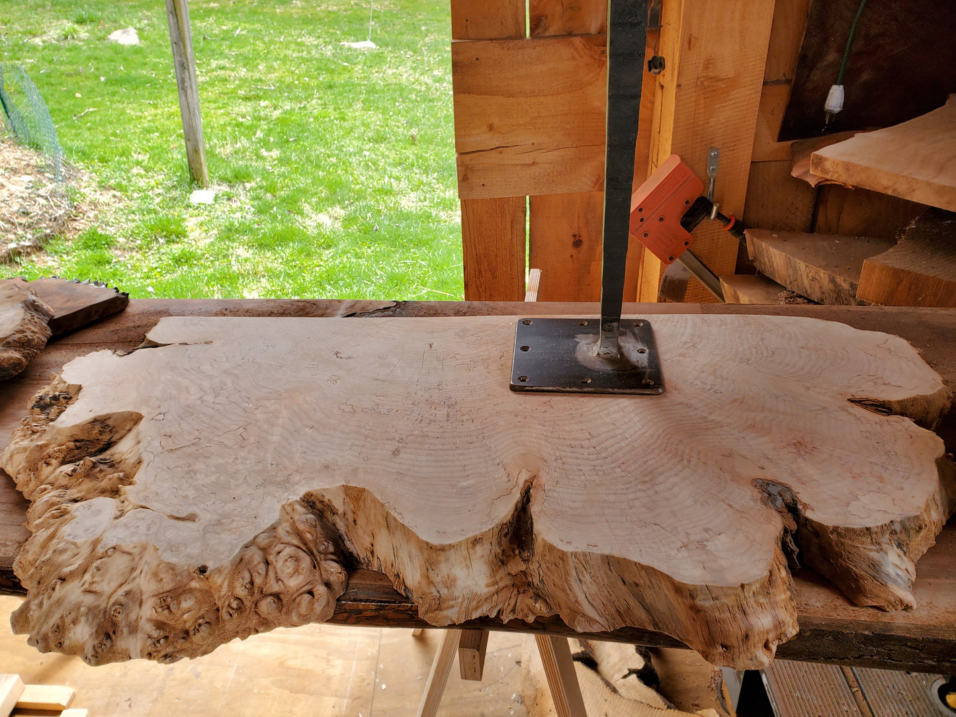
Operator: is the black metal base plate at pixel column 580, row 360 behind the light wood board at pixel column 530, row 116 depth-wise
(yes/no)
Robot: no
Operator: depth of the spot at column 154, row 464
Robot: Around 93.7 cm.
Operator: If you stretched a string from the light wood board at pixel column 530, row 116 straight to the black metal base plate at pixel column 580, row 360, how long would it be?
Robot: Close to 68.9 cm.
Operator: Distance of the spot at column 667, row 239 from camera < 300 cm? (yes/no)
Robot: yes
